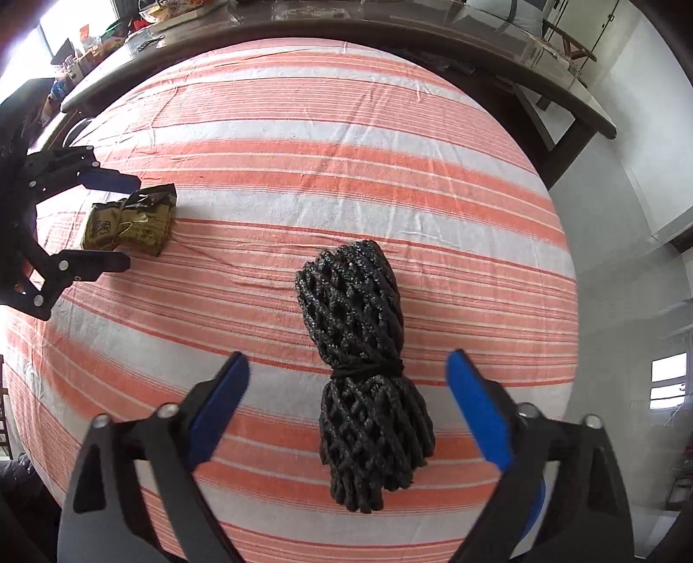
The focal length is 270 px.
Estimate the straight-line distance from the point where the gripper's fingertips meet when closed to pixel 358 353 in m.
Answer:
0.020

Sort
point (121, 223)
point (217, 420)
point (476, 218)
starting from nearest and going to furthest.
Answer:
point (217, 420), point (121, 223), point (476, 218)

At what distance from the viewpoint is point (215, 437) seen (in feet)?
0.225

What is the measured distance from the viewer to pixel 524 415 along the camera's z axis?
0.062 meters

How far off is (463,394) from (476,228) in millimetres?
122

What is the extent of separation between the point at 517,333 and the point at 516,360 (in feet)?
0.058

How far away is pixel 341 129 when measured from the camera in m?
0.189

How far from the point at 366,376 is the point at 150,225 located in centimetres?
15.7

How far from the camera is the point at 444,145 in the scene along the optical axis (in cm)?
19.3

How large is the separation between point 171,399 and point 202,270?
81mm

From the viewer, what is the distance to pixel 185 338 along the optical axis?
0.437ft

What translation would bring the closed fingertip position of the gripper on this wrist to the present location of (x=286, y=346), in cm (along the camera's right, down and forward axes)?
(-3.2, -0.5, 0.8)

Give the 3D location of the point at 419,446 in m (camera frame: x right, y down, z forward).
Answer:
(0.030, 0.065, 0.091)

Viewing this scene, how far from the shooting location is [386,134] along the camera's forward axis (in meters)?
0.191

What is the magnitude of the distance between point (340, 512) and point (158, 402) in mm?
123

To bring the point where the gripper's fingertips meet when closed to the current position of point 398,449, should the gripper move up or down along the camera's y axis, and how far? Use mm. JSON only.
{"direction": "down", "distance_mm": 25}

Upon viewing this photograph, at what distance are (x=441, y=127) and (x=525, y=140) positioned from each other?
624 millimetres

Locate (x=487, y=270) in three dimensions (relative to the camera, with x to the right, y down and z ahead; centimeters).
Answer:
(9.3, -1.1, 15.8)

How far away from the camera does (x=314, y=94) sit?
0.206 meters

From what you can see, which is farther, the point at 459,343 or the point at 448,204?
the point at 448,204

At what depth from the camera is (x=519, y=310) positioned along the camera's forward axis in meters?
0.151

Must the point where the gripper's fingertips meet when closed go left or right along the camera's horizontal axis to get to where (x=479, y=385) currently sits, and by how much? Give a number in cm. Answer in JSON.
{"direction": "right", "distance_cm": 4.6}

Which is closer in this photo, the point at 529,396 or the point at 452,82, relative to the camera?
the point at 529,396

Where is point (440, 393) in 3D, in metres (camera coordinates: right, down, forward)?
(0.052, 0.059, 0.133)

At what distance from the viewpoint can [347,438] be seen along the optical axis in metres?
0.093

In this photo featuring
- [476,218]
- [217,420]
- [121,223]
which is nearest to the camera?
[217,420]

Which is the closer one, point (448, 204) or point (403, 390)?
point (403, 390)
